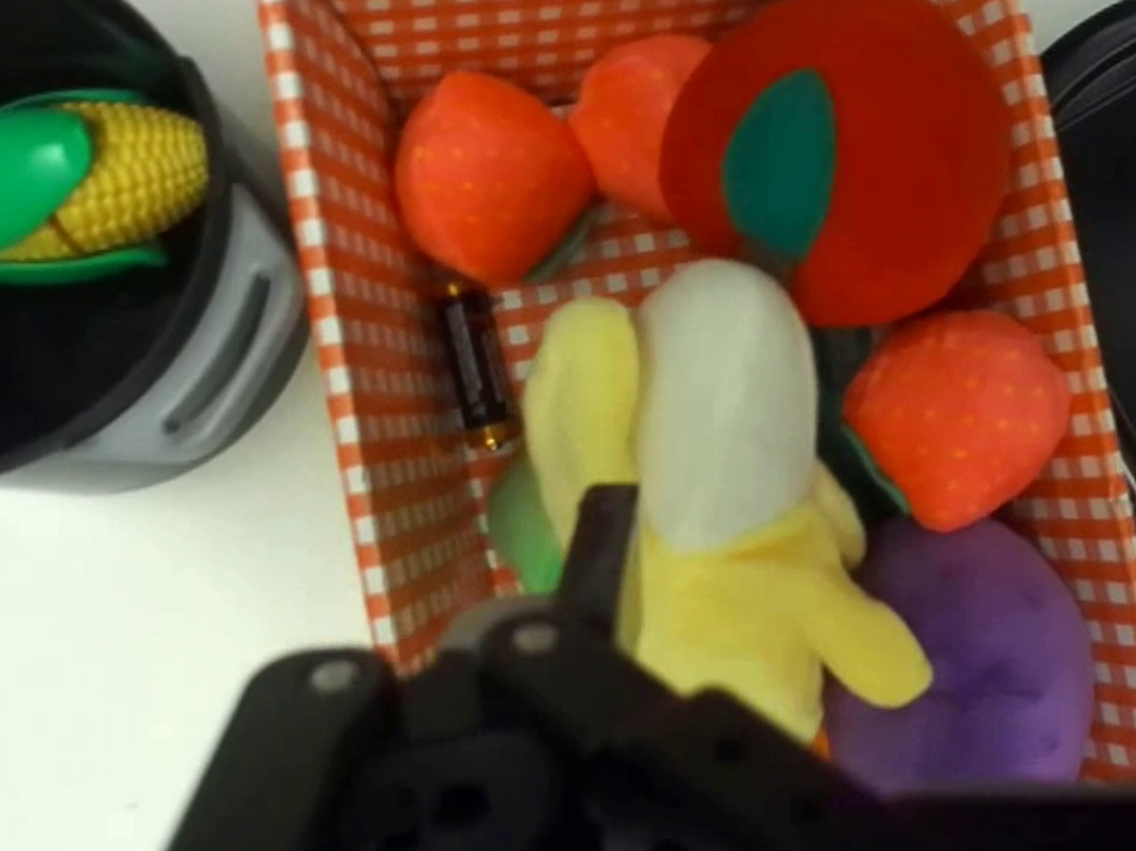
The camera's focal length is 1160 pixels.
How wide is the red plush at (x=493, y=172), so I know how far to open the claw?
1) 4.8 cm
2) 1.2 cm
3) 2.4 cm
1

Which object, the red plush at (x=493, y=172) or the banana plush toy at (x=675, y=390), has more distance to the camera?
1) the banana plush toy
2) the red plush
2

